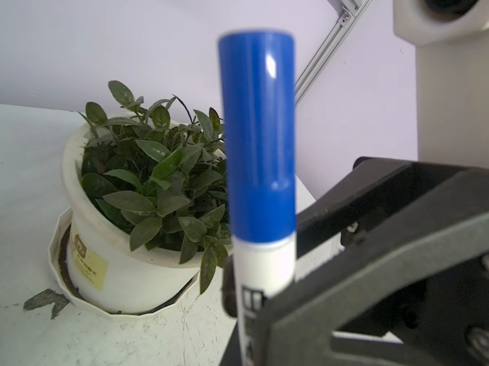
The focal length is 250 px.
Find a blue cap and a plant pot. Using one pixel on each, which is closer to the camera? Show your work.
Blue cap: pixel (254, 54), depth ≈ 3.9 cm
Plant pot: pixel (128, 281), depth ≈ 21.5 cm
Comparison: 3.9 < 21.5
Answer: blue cap
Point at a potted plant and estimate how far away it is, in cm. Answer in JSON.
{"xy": [143, 165], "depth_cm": 20.8}
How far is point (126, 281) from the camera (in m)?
0.216
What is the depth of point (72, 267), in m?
0.240
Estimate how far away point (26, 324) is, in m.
0.220
